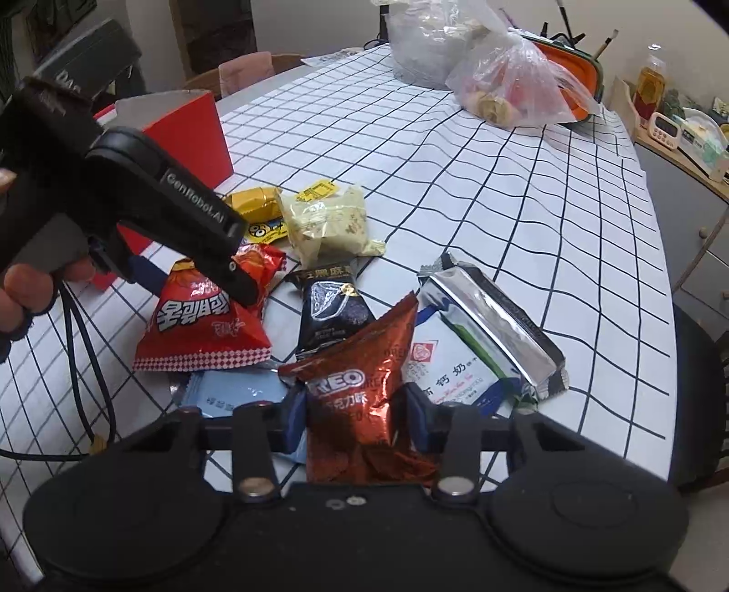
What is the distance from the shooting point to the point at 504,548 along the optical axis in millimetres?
40

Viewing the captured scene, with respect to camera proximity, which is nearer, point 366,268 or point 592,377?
point 592,377

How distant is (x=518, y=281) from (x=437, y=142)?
0.755 ft

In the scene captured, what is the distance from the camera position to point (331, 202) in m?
0.24

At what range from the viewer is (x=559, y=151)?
0.39m

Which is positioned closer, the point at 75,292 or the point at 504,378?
the point at 504,378

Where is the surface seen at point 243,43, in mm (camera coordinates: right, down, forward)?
(-1117, -2600, 2407)

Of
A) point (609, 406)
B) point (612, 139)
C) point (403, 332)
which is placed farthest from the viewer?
point (612, 139)

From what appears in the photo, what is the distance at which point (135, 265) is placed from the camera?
0.19 meters

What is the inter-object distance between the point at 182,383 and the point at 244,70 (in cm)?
88.1

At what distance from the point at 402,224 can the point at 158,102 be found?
357mm

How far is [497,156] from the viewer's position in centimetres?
36.3

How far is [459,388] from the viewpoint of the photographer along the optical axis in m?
0.18

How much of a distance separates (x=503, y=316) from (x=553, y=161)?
0.31 m

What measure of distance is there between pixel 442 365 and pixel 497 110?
1.388ft

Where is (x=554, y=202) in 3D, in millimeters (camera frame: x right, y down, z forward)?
(212, -116, 309)

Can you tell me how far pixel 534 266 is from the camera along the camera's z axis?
0.829 ft

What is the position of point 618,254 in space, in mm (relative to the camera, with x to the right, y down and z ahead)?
(261, -56, 263)

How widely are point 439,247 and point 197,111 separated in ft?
0.89

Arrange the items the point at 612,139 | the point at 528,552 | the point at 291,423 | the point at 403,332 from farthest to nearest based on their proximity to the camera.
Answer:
the point at 612,139 → the point at 403,332 → the point at 291,423 → the point at 528,552

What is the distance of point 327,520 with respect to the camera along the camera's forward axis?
0.05 meters

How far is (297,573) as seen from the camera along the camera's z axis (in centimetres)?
3.7

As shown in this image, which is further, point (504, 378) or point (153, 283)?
point (153, 283)
